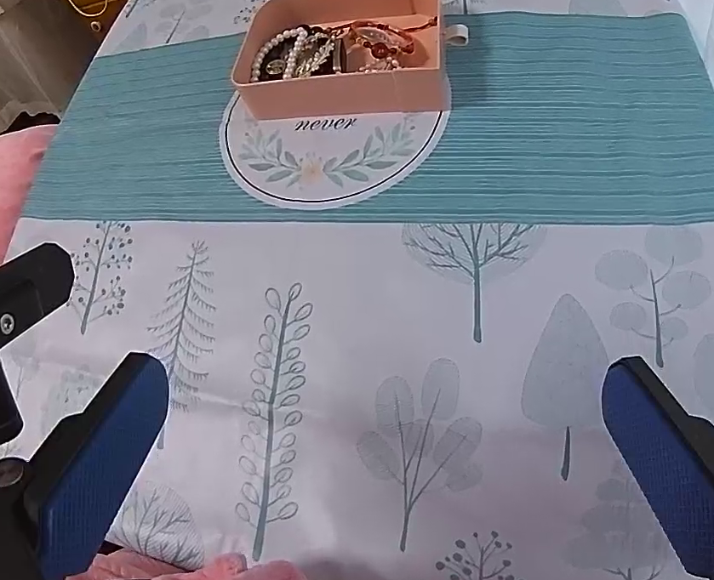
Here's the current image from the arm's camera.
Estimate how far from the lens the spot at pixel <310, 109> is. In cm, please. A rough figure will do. 42cm
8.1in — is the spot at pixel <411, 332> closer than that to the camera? No
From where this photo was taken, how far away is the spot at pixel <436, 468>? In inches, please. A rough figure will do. 12in
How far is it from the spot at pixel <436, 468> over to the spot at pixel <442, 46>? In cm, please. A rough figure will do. 31cm
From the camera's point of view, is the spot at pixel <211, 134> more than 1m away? No
